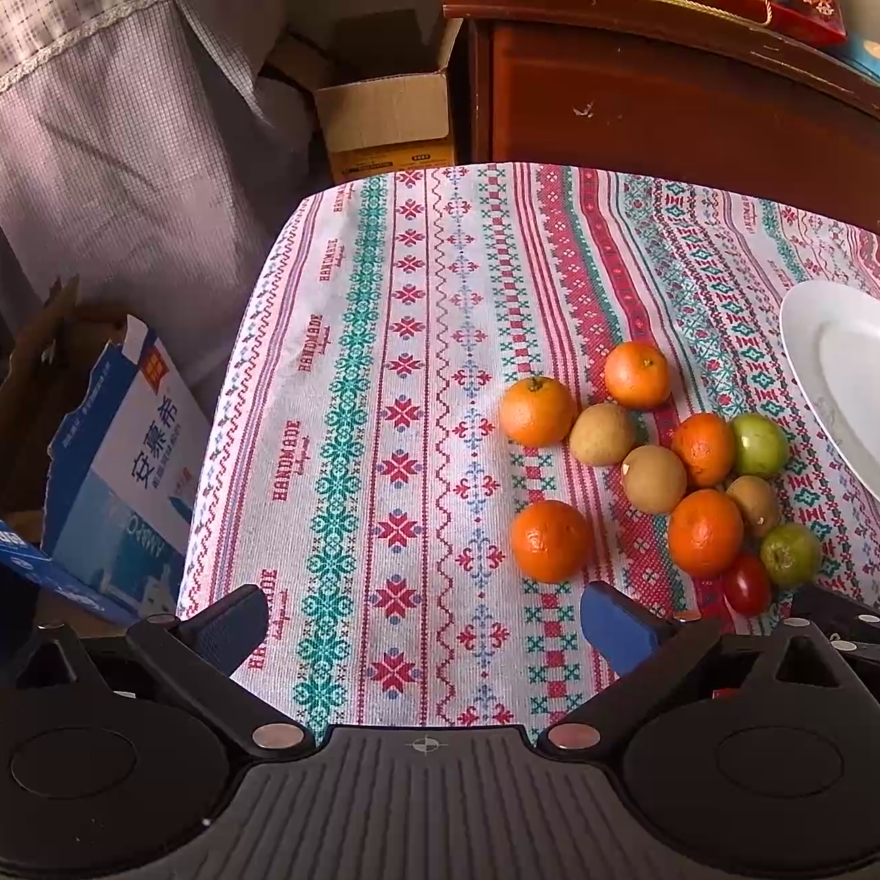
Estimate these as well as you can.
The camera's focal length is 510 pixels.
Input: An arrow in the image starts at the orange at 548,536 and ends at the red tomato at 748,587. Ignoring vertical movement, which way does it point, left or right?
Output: right
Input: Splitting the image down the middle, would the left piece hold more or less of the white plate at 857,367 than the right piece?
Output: less
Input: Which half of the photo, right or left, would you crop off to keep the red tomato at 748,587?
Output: left
